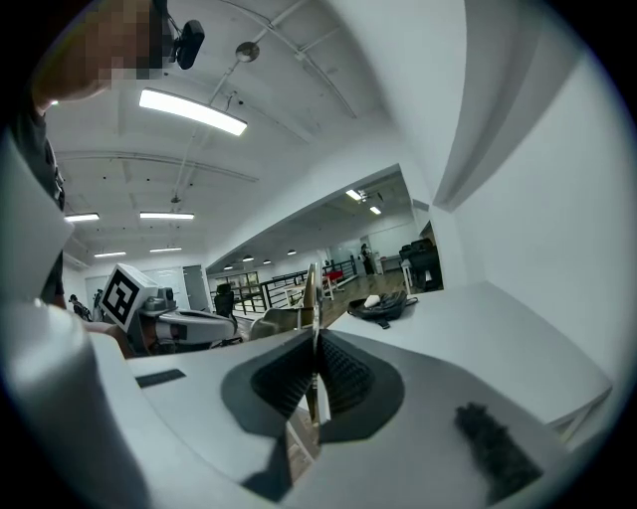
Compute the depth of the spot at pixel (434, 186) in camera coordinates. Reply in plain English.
The spot at pixel (434, 186) is at a depth of 40.7 inches.
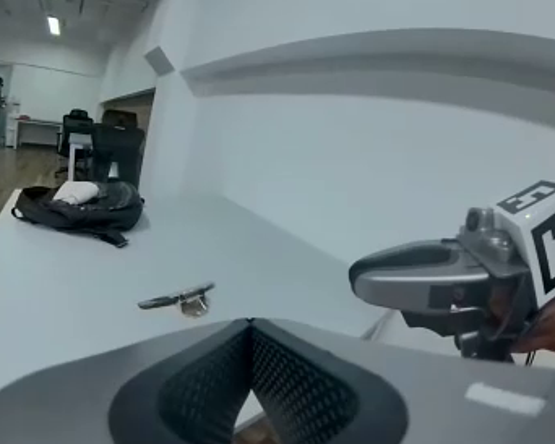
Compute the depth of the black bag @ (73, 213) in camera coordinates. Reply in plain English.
The black bag @ (73, 213) is at a depth of 19.7 inches.
